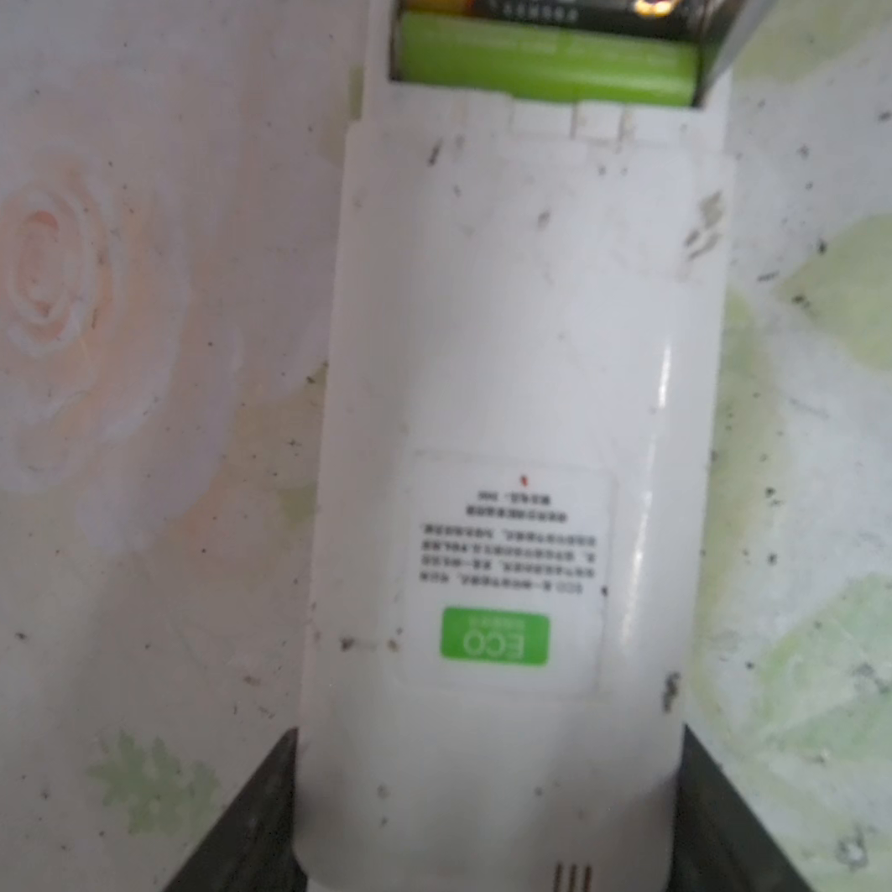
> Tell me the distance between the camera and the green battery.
3.1 inches
